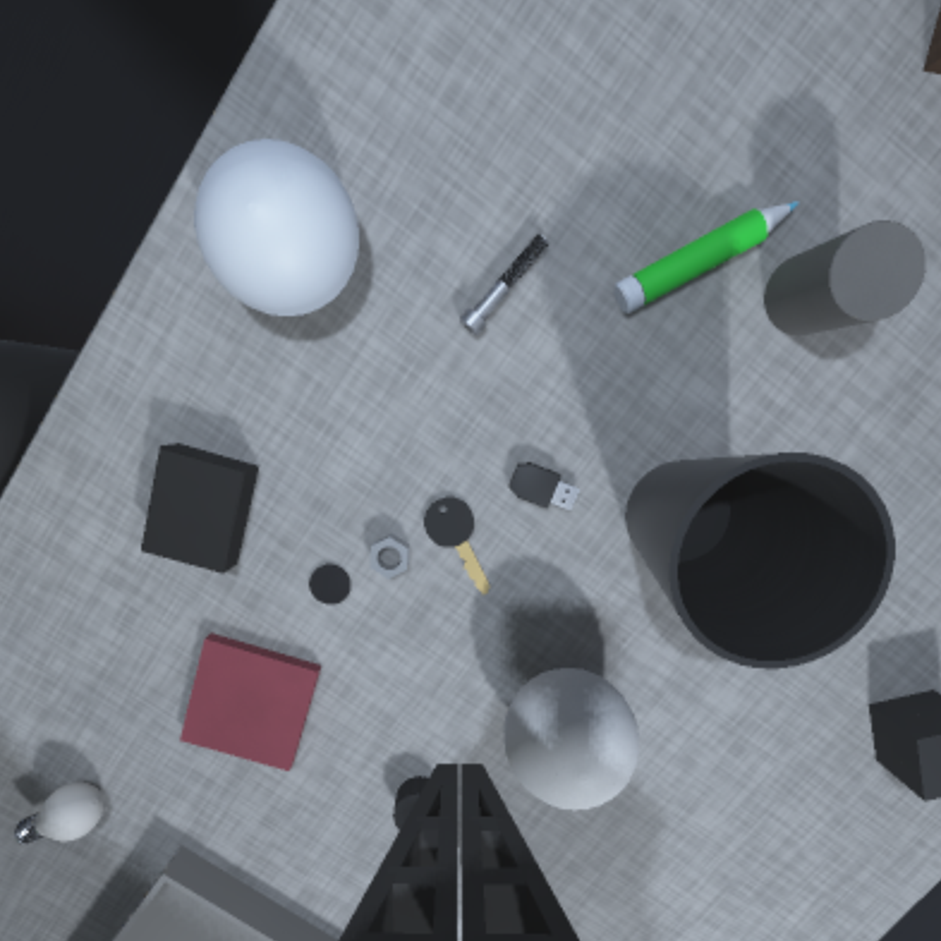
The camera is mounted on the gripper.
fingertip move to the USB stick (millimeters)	right 41, up 33, forward 180
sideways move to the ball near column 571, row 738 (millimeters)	right 50
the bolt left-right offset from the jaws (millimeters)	right 20
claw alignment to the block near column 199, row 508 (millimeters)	left 127, up 24
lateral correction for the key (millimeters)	left 2
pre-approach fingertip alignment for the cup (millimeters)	right 140, up 8
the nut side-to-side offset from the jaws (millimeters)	left 40
